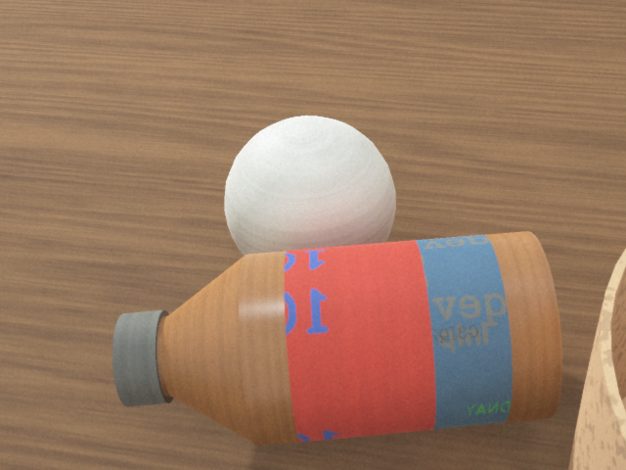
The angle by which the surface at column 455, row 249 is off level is 15 degrees.
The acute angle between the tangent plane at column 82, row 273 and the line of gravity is 90 degrees.
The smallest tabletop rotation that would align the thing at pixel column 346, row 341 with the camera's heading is 87 degrees.
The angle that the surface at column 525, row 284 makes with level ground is 19 degrees.
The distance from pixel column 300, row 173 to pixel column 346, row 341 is 7 cm.
